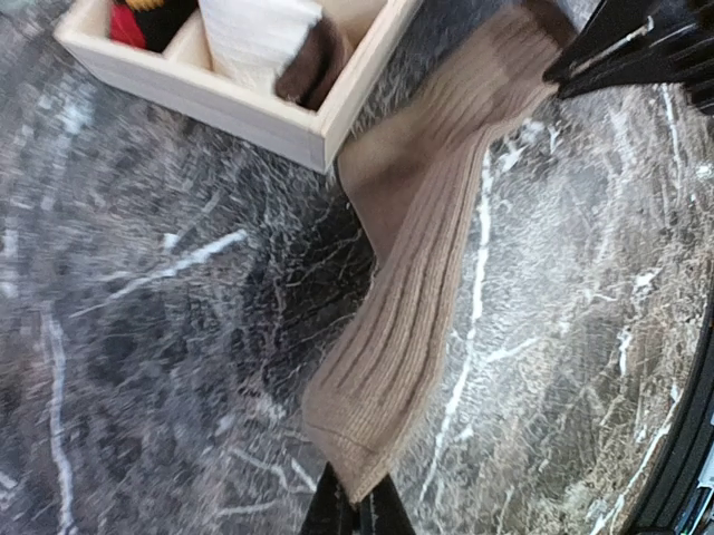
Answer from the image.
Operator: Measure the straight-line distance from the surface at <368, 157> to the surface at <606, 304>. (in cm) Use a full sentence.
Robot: The surface at <606, 304> lies at a distance from the surface at <368, 157> of about 17 centimetres.
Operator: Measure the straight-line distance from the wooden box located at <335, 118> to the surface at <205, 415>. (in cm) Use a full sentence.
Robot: The surface at <205, 415> lies at a distance from the wooden box located at <335, 118> of about 16 centimetres.
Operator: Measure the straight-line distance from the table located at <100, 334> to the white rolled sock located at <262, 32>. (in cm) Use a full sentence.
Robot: The white rolled sock located at <262, 32> lies at a distance from the table located at <100, 334> of about 17 centimetres.
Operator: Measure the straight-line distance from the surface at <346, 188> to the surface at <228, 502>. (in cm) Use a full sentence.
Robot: The surface at <228, 502> lies at a distance from the surface at <346, 188> of about 18 centimetres.
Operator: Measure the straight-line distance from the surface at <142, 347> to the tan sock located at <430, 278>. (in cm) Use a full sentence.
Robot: The tan sock located at <430, 278> lies at a distance from the surface at <142, 347> of about 15 centimetres.
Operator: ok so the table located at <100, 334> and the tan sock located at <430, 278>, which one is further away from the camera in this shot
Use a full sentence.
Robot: Of the table located at <100, 334> and the tan sock located at <430, 278>, the more remote from the camera is the table.
